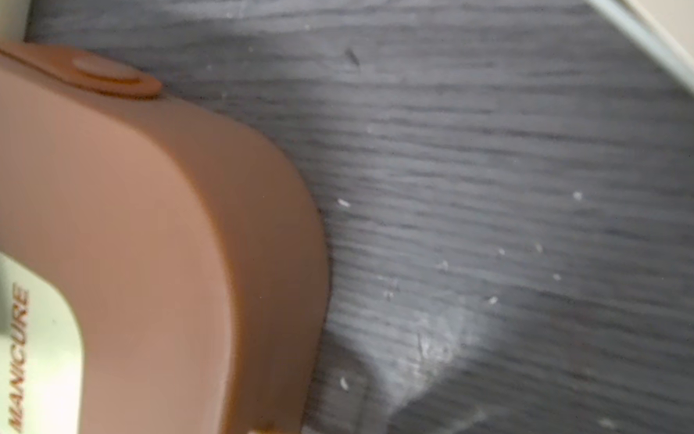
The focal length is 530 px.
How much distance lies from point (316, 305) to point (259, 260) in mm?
19

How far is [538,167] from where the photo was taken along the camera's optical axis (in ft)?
0.25

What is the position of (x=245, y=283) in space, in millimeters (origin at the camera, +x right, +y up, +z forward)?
(-14, -9, 80)

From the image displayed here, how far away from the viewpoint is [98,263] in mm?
90

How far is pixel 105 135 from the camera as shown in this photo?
3.37 inches

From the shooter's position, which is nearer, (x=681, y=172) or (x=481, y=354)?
(x=681, y=172)

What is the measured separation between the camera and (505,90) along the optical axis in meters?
0.08

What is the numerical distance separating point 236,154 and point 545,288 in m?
0.05

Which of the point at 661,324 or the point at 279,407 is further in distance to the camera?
the point at 279,407

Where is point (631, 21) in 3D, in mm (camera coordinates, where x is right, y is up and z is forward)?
(34, 22, 59)

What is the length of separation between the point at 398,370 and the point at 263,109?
5.3 cm

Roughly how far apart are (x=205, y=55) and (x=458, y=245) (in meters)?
0.06

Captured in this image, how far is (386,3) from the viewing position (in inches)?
3.37

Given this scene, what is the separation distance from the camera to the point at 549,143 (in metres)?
0.08

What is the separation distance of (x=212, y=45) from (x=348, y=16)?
0.102ft

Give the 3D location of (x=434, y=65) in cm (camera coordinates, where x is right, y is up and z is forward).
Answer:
(1.4, 2.3, 8.3)

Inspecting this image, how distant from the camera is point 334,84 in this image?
0.307 ft

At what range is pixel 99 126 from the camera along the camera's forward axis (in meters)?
0.09

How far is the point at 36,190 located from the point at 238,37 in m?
0.04

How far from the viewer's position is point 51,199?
0.09 m
